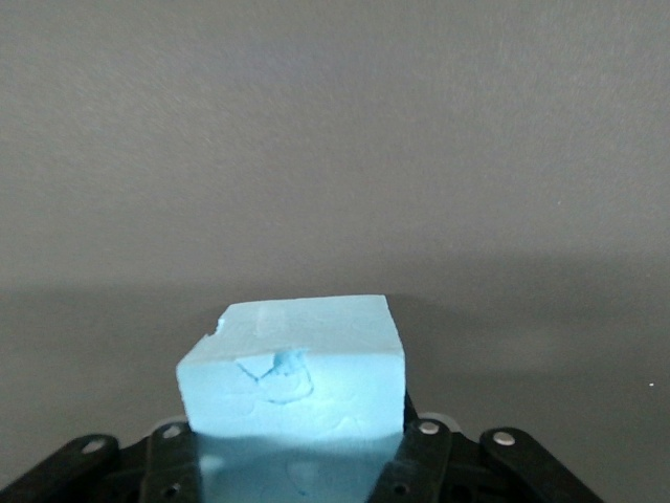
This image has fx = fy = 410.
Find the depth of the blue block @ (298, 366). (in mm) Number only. 110
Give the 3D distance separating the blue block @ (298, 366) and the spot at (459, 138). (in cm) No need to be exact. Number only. 11
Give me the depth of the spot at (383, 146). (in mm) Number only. 159
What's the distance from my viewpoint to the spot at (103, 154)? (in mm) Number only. 162
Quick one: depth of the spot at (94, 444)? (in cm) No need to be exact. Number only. 11
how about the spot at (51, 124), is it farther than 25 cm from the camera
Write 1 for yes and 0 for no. 0
